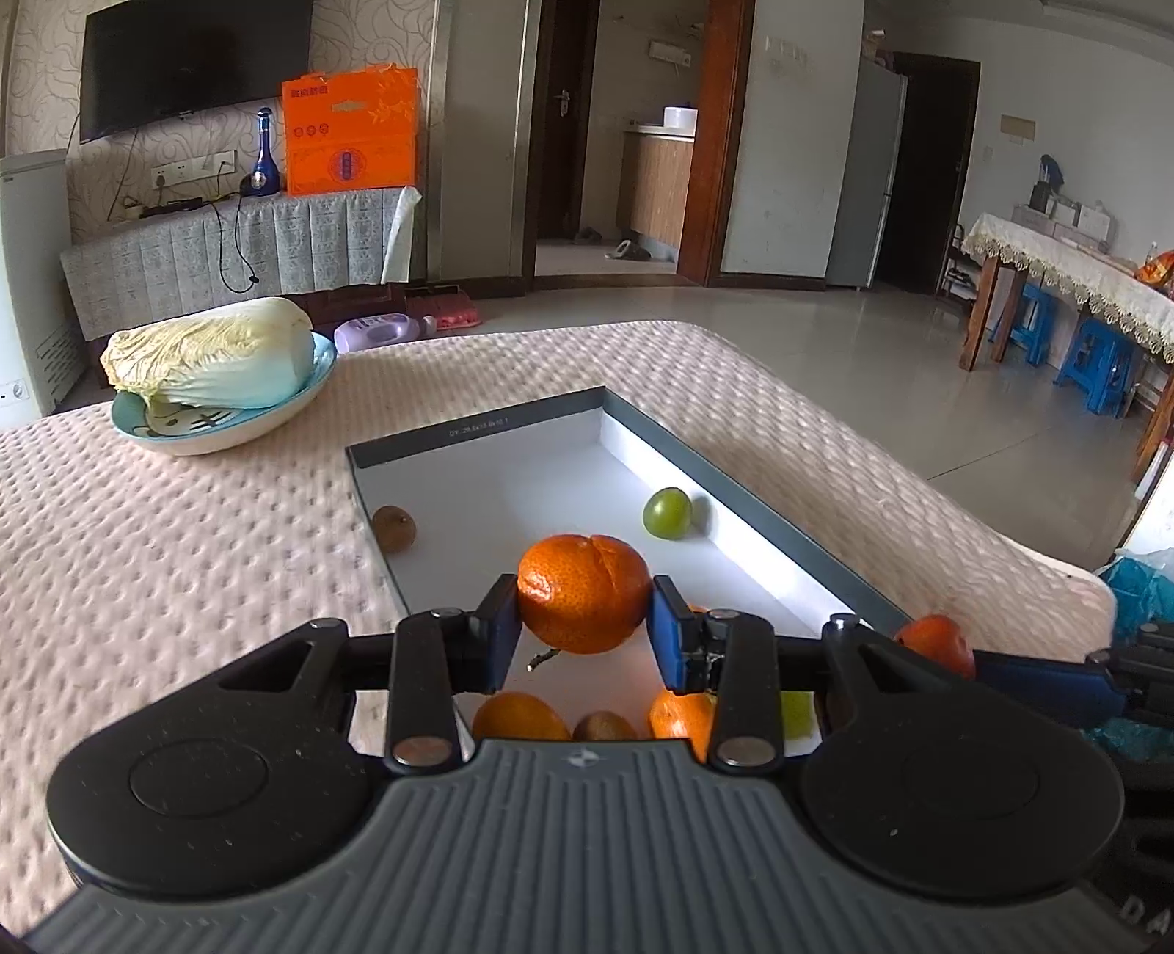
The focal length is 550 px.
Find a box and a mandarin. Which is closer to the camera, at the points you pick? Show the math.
Box: at (348, 124), depth ≈ 126.5 cm
Mandarin: at (585, 591), depth ≈ 13.4 cm
Depths: 13.4 < 126.5
Closer to the camera: mandarin
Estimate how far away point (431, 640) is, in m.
0.090
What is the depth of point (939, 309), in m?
3.208
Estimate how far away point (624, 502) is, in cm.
32.3
